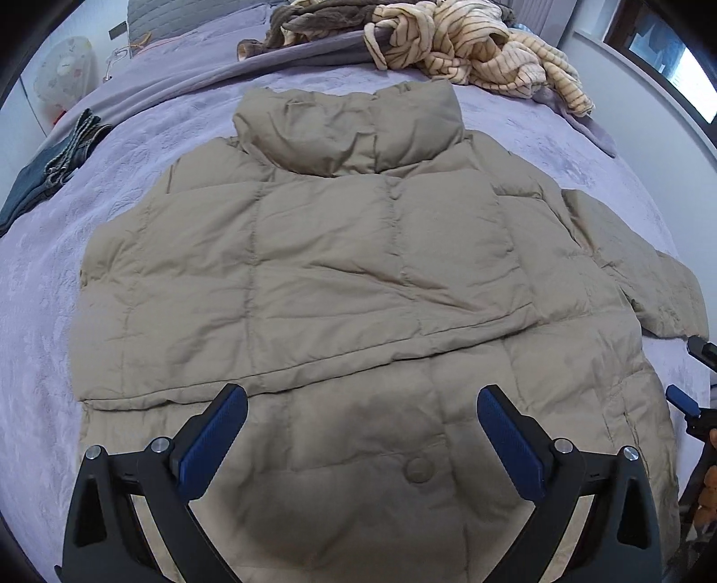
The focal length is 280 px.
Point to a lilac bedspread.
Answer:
[41,313]

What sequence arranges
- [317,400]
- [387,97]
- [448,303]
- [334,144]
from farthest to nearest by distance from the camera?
1. [387,97]
2. [334,144]
3. [448,303]
4. [317,400]

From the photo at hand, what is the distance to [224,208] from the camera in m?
0.181

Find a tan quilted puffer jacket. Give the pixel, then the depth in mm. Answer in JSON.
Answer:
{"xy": [341, 269], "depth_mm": 171}

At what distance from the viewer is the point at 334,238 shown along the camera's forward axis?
17.2 cm

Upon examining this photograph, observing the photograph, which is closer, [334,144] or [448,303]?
[448,303]

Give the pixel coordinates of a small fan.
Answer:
(67, 76)

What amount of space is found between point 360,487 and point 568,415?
147mm

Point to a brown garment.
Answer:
(313,20)

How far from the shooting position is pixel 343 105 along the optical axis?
0.727 feet

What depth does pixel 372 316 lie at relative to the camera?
16.6cm

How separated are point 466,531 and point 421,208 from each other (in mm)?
218

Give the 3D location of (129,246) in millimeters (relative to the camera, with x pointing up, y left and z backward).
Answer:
(49, 188, -164)

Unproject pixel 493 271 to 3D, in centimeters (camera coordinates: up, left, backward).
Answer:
(2.5, -9.2, -17.5)

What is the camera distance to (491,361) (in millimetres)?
164

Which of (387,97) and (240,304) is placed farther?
(387,97)

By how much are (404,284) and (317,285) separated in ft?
0.179

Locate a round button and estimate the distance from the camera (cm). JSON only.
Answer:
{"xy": [419, 470], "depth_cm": 13.5}

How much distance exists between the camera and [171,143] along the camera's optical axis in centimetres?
26.7

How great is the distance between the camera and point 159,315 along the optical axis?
0.152m

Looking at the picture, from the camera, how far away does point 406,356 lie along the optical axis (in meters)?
0.159

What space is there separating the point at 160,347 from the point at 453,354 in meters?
0.190
